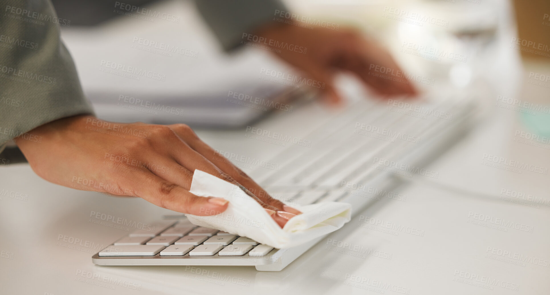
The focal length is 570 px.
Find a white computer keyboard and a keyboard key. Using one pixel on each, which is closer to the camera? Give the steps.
White computer keyboard: at (298, 187), depth ~ 40.4 cm
Keyboard key: at (131, 250), depth ~ 33.6 cm
Depths: 33.6 < 40.4
Answer: keyboard key
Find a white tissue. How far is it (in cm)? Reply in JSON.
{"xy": [260, 219], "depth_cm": 31.3}
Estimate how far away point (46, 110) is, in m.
0.388
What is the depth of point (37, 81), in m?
0.393
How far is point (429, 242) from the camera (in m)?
0.352
